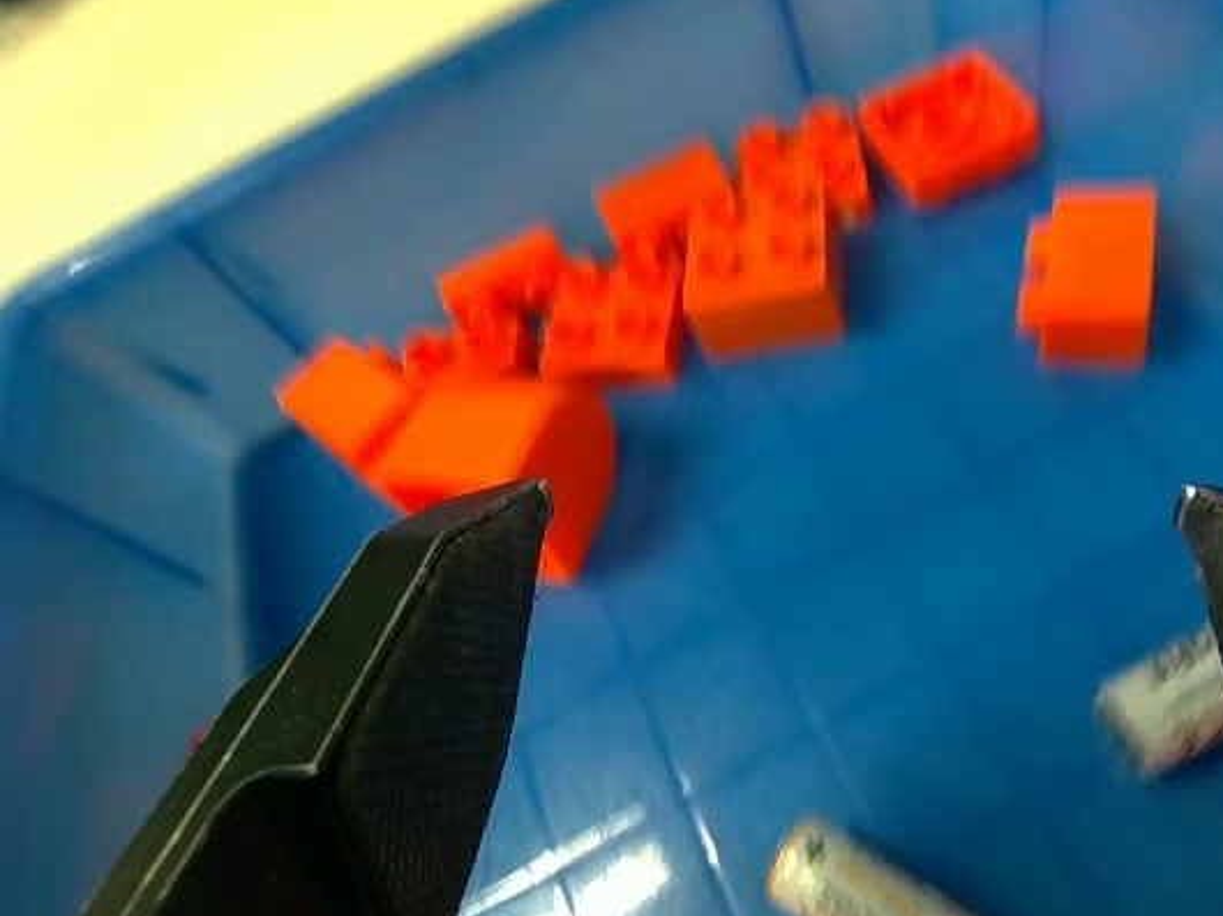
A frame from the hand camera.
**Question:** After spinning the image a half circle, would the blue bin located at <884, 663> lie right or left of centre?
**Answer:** left

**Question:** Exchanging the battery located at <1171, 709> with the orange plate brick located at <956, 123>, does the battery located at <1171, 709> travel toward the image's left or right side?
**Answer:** left

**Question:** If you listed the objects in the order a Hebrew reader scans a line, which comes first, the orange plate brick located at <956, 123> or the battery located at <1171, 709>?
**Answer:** the battery

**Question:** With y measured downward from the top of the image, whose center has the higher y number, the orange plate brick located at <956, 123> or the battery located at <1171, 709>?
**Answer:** the battery

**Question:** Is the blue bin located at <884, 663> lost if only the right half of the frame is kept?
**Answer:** no

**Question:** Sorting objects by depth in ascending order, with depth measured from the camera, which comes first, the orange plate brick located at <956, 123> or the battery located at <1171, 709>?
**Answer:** the battery

